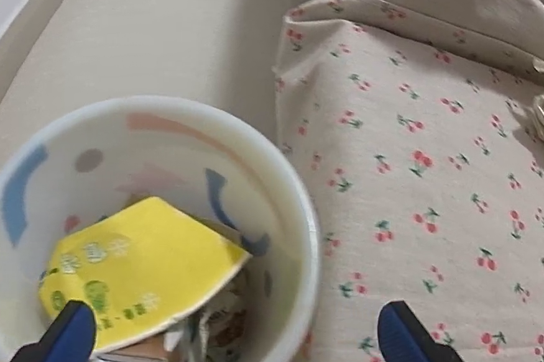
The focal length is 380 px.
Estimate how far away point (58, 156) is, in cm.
22.0
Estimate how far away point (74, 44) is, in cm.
68.6
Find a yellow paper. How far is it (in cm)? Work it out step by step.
Location: (145, 266)
Edges: (114, 214), (168, 326)
Size in pixels = sqrt((168 - 114)^2 + (326 - 214)^2) = 124 px
True size ≈ 7.0 cm
Depth = focal length * true size / size in pixels = 380 * 7.0 / 124 = 21.5 cm
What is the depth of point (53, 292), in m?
0.20
